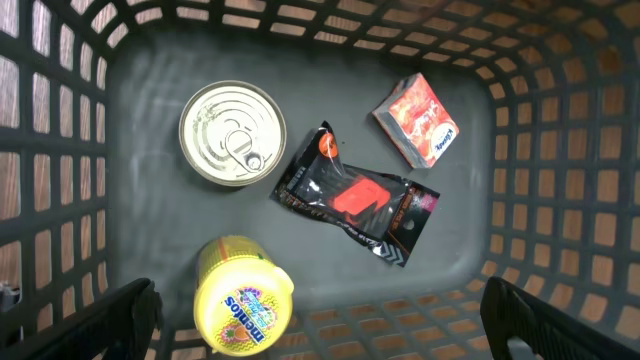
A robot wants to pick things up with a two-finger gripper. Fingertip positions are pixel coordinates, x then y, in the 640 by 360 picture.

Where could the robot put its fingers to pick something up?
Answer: [[187, 92], [271, 176]]

